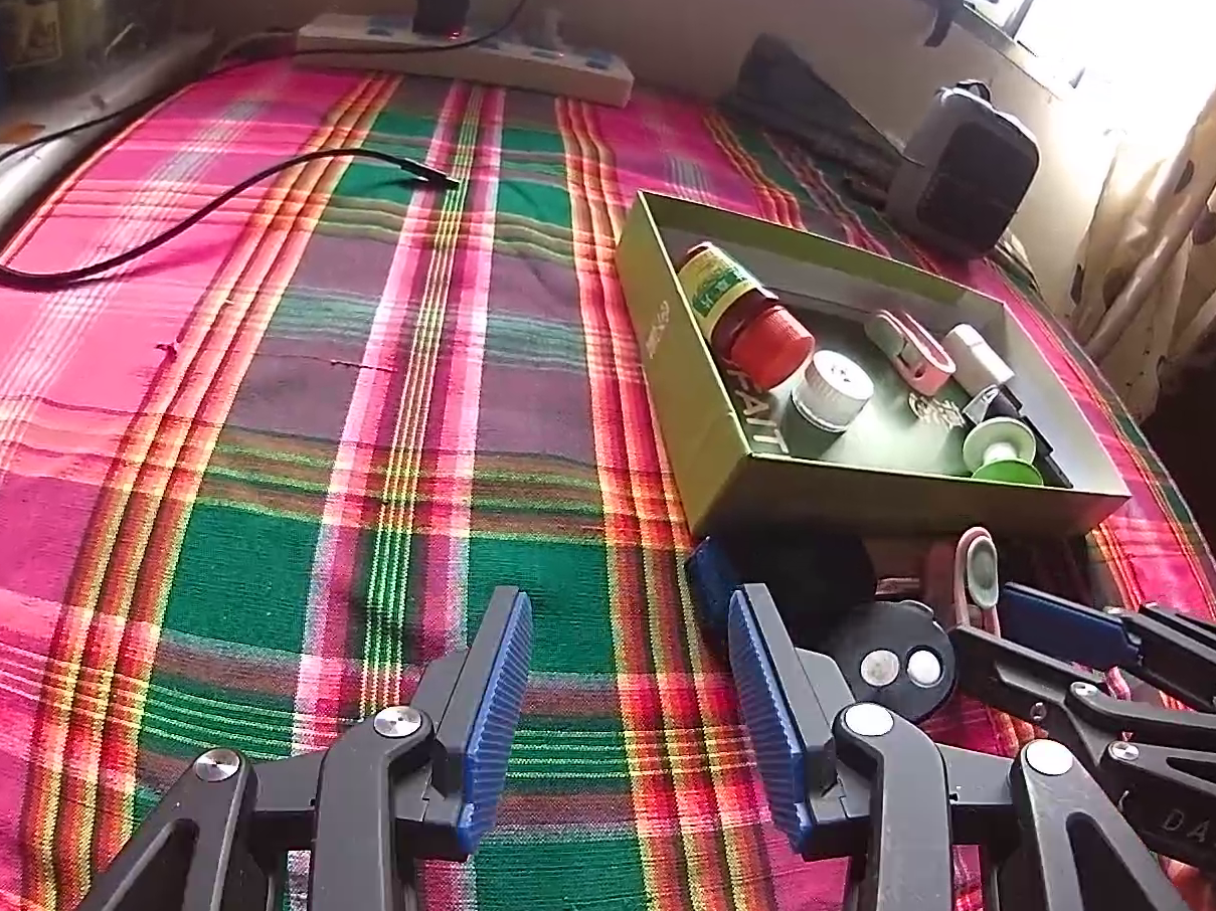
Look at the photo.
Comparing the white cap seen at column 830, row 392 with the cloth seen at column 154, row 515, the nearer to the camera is the cloth.
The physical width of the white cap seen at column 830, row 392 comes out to 26 millimeters.
